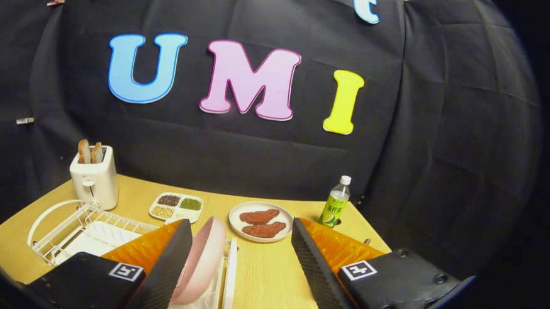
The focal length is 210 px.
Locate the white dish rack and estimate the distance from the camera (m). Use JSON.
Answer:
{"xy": [89, 230], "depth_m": 0.338}

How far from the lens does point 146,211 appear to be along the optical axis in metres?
0.515

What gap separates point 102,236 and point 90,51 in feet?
2.603

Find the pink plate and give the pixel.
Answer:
(201,262)

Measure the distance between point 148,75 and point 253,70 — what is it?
0.391m

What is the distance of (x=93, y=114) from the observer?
1.851ft

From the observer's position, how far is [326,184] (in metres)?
0.957

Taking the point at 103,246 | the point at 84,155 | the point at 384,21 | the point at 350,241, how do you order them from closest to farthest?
1. the point at 350,241
2. the point at 103,246
3. the point at 84,155
4. the point at 384,21

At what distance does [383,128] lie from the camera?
0.959 meters

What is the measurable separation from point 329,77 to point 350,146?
37.0 centimetres

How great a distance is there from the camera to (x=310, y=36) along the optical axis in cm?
70.3

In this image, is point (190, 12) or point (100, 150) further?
point (190, 12)

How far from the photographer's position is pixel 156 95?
62.5 cm

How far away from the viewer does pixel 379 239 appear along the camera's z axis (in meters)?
0.569

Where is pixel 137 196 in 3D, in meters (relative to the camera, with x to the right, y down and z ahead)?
(-0.456, 0.177, 0.573)

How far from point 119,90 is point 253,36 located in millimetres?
568

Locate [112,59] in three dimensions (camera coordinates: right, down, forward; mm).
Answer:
(-606, -408, 515)

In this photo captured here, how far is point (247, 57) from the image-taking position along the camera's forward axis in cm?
67.0

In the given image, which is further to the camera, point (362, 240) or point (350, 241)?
point (362, 240)
